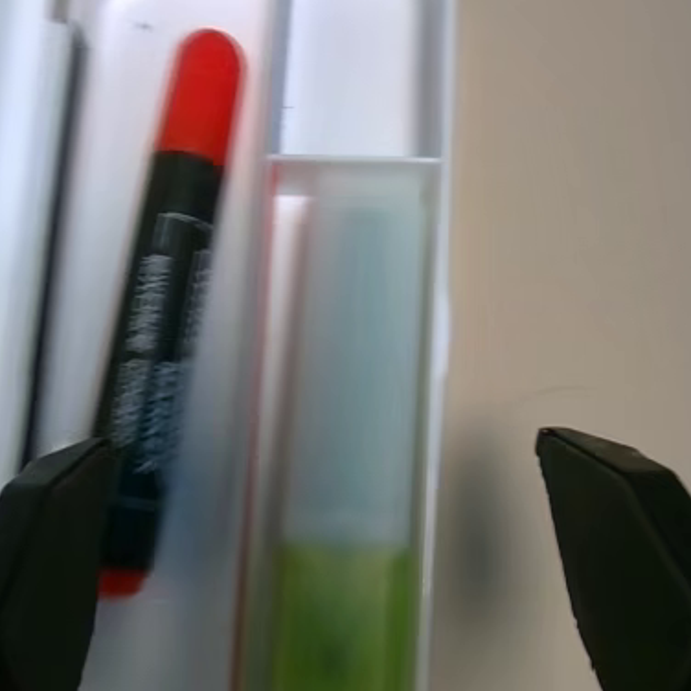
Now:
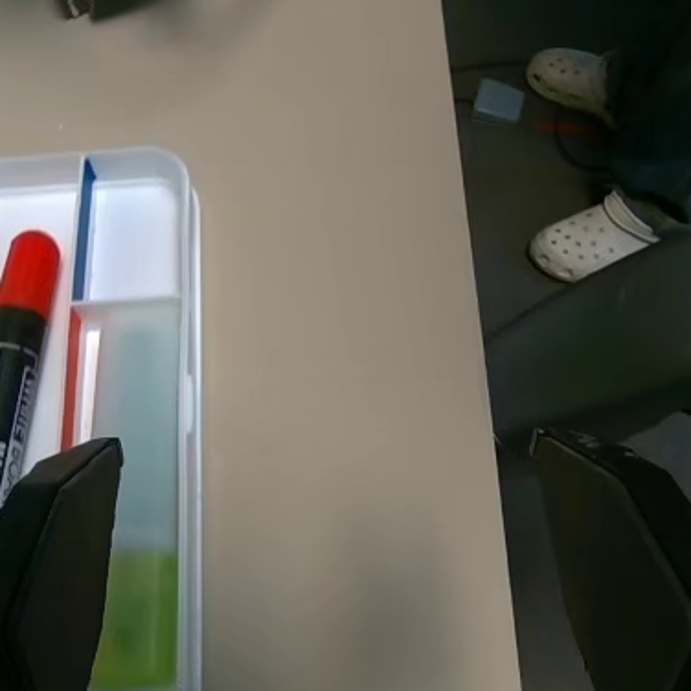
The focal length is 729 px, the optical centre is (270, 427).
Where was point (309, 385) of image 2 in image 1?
[599, 312]
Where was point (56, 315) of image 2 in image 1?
[238, 161]
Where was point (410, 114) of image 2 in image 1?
out of view
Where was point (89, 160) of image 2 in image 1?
out of view
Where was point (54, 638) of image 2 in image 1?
on the gripper
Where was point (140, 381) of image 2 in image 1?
[363, 285]
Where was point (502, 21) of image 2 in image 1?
out of view
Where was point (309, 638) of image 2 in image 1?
[570, 676]
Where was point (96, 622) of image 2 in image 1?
on the gripper
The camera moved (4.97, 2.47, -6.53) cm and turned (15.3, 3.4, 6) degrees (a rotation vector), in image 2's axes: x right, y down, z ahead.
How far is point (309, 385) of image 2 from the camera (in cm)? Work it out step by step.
In image 1: (599, 312)
Lens distortion: small
Corrected for the turn = (599, 312) rotated by (-15.3, -3.4, -6) degrees = (541, 478)
Shift in x = 541 - 309 = 232 px
Pixels from centre = 541 - 270 = 271 px
Depth = (focal length * move right - pixels from centre * move ahead) / shift = (729 * 4.97 - 271 * (-6.53)) / 232 = (3623.13 - (-1769.63)) / 232 = 5392.76 / 232 = 23.2 cm
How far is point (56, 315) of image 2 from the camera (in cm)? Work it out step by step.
In image 1: (238, 161)
Lens distortion: small
Corrected for the turn = (238, 161) rotated by (-15.3, -3.4, -6) degrees = (181, 372)
Shift in x = 181 - 56 = 125 px
Pixels from centre = 181 - 270 = -89 px
Depth = (focal length * move right - pixels from centre * move ahead) / shift = (729 * 4.97 - (-89) * (-6.53)) / 125 = (3623.13 - 581.17) / 125 = 3041.96 / 125 = 24.3 cm
